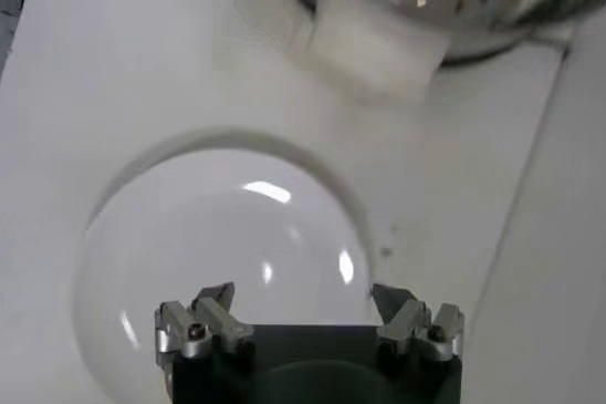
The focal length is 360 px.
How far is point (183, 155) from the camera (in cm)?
36.3
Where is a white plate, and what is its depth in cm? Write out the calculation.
Location: (225, 217)
Edge pixels: (73, 319), (345, 213)
Apparent size = √((345 - 73)² + (319 - 213)²) = 292 px
True size ≈ 30.3 cm
Distance = focal length × true size / apparent size = 360 × 30.3 / 292 = 37.4 cm
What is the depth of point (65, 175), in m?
0.365
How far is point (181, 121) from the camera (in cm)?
38.0
